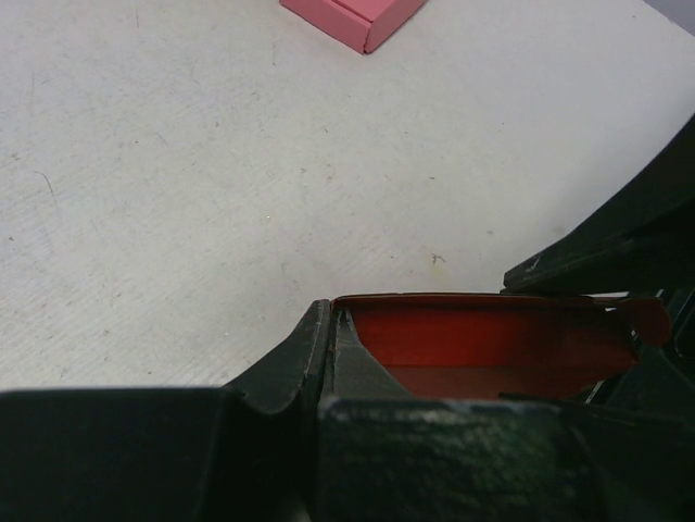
The spot at pixel (538, 144) has a depth from the camera of thirty-three centimetres.
The estimated depth of the spot at pixel (359, 212) from the camera is twenty-seven centimetres.
The image puts the spot at pixel (316, 181) at a depth of twenty-seven centimetres.
In camera coordinates, the spot at pixel (188, 166) has a depth of twenty-six centimetres.
The camera is separated from the spot at pixel (434, 331) by fifteen centimetres.
Between the spot at pixel (188, 166) and the spot at pixel (359, 212), the distance is eleven centimetres.
The spot at pixel (187, 287) is at a depth of twenty-three centimetres.
